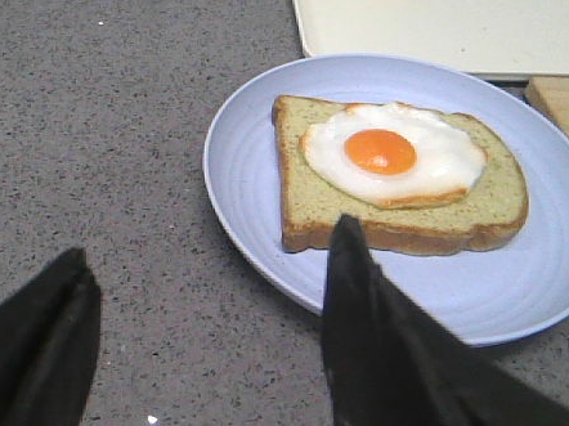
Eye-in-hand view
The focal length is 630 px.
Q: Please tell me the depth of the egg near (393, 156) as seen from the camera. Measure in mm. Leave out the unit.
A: 357
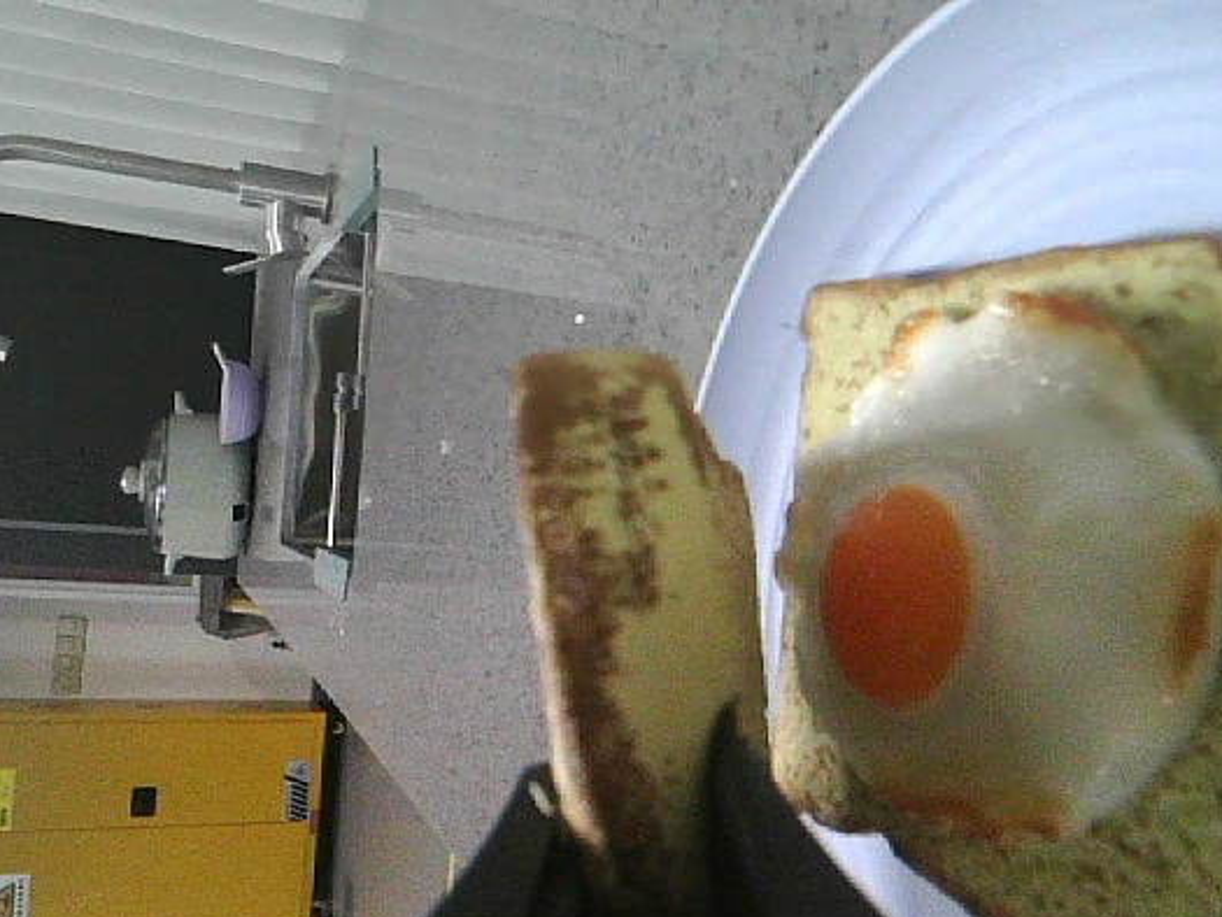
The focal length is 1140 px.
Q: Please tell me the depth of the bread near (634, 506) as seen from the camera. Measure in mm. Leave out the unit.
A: 103
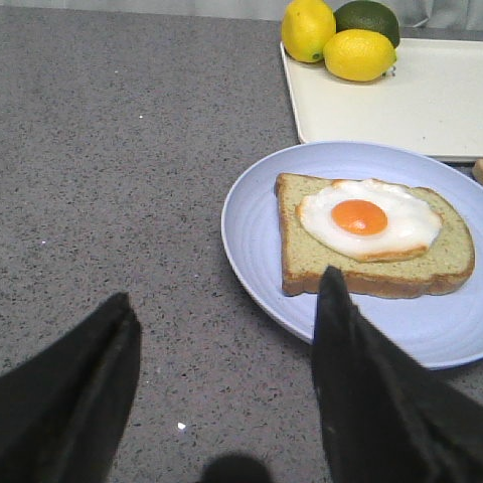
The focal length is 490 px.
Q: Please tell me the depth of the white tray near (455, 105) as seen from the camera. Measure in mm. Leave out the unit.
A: 563
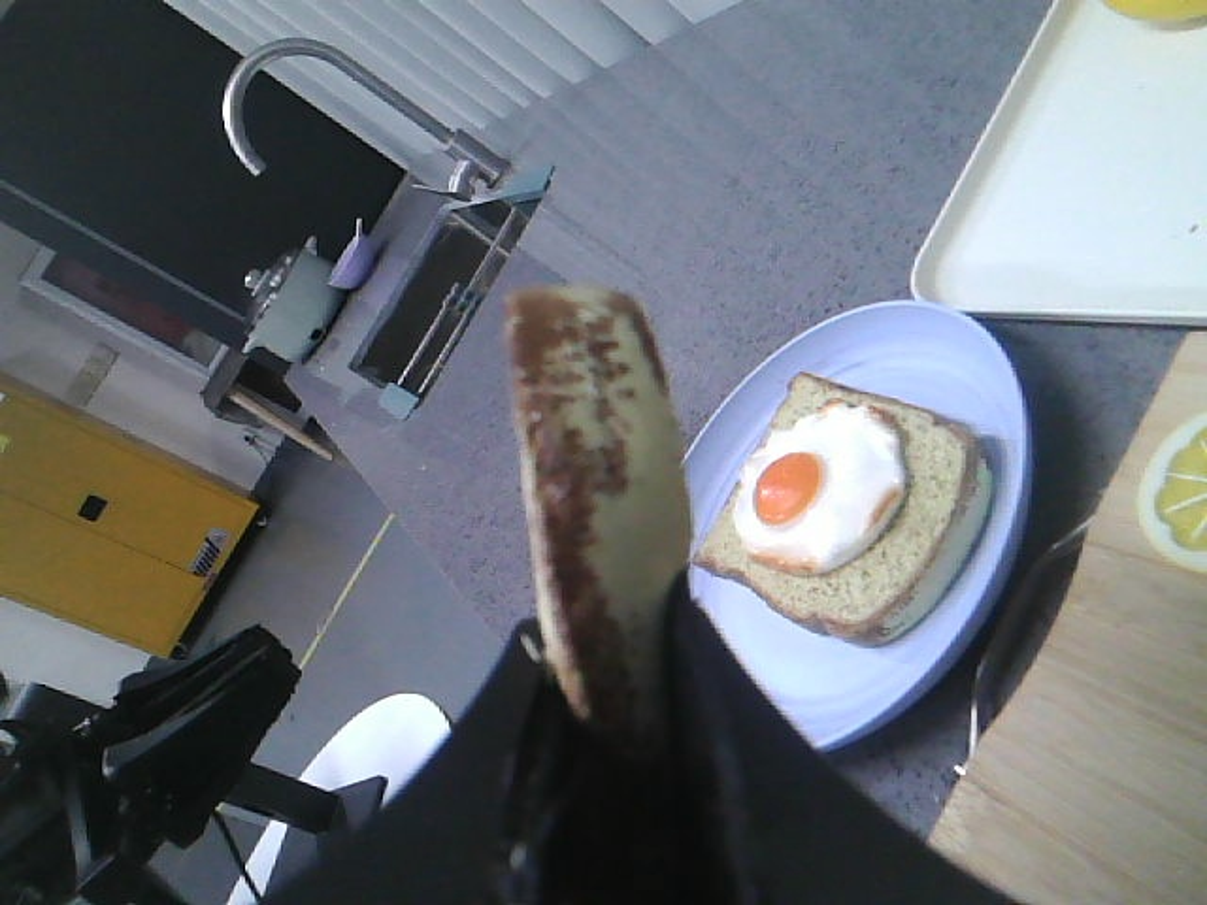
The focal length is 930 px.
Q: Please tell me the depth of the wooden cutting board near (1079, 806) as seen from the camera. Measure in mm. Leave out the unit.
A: 277
